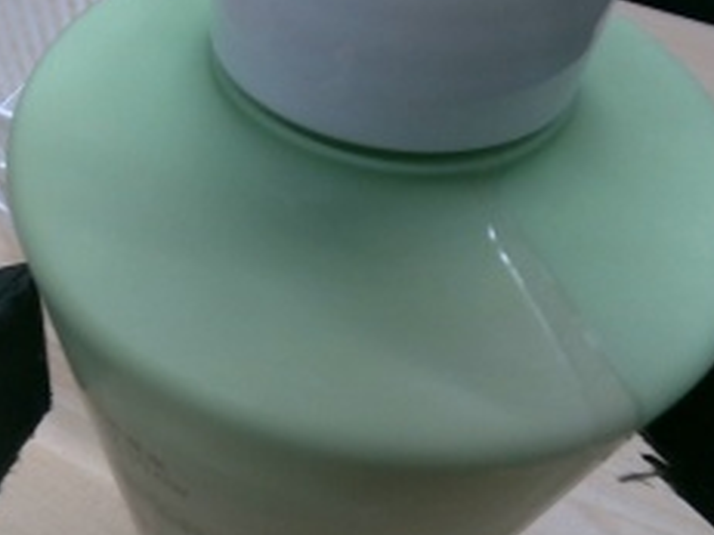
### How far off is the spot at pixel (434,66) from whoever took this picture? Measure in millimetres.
about 56 mm

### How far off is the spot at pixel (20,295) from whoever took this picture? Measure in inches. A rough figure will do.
about 3 in

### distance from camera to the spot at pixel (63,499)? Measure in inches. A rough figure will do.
about 8 in

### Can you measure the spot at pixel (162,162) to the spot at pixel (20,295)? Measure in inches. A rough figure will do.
about 1 in

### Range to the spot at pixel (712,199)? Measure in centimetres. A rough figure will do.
about 6 cm

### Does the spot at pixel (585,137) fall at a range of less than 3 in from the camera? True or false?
true

